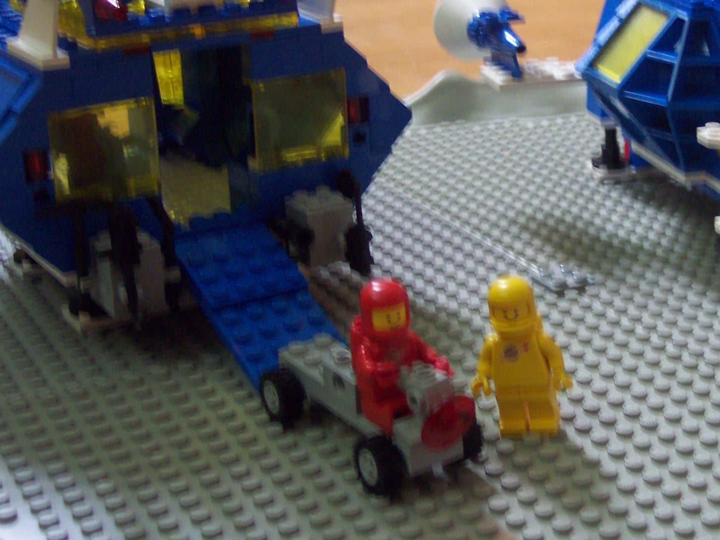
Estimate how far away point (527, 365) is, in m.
0.366
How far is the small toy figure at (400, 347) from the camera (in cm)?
35.8
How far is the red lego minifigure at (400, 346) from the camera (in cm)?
35.8
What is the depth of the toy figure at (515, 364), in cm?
37.4
